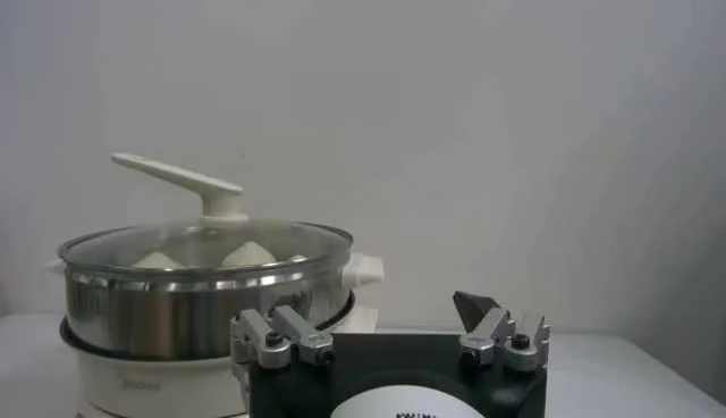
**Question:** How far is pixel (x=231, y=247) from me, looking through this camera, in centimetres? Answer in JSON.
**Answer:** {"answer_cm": 38.0}

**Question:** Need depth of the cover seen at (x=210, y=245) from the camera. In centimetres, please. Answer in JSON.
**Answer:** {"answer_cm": 38.4}

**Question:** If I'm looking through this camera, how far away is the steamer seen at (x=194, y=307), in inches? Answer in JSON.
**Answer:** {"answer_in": 11.4}

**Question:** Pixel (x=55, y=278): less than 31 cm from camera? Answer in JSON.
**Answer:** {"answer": false}

